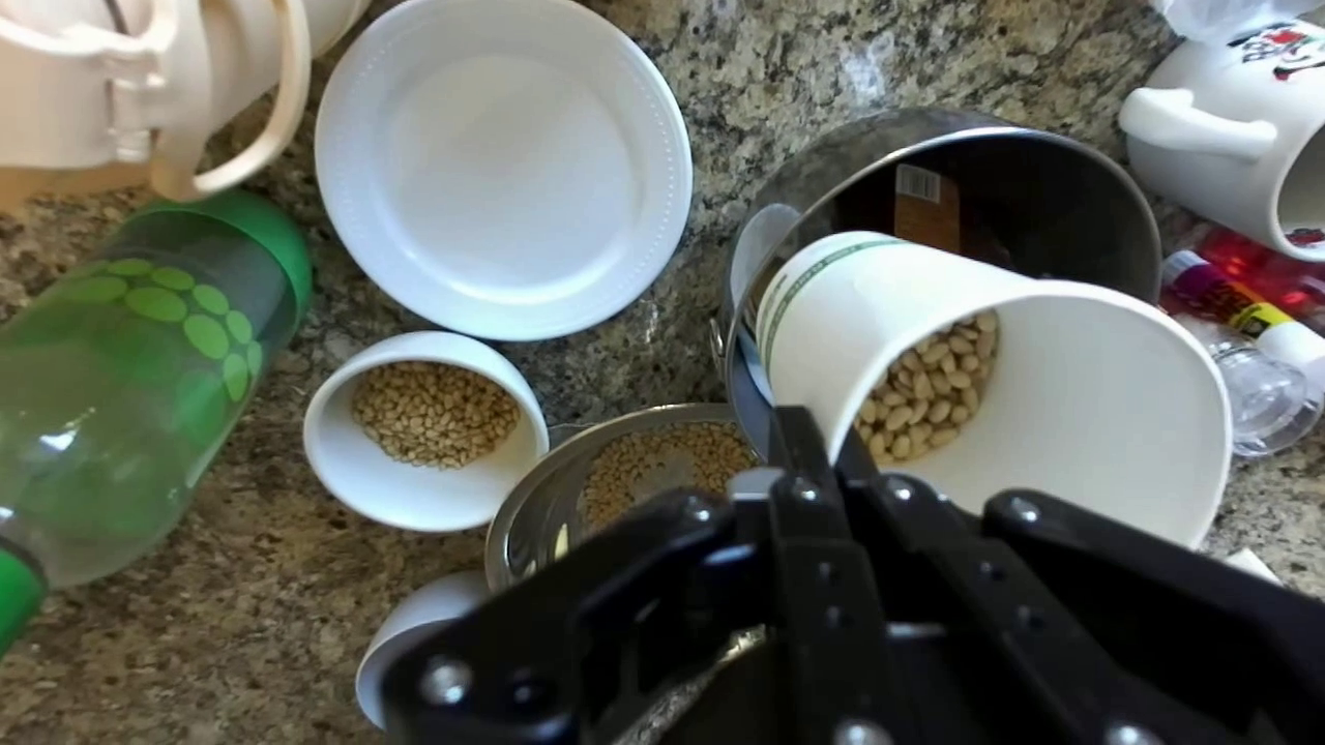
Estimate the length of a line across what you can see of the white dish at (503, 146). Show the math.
True span ≈ 18.9 cm
Edge pixels: (317, 170), (692, 170)
Span in the image = 692 - 317 = 375 px
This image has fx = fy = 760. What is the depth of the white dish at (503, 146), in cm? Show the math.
Distance from the camera = focal length × true span / span in the image = 760 × 18.9 / 375 = 38.3 cm
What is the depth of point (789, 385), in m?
0.186
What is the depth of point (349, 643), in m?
0.606
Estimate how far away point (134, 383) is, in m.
0.260
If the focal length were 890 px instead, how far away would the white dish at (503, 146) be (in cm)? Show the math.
Distance from the camera = focal length × true span / span in the image = 890 × 18.9 / 375 = 44.9 cm
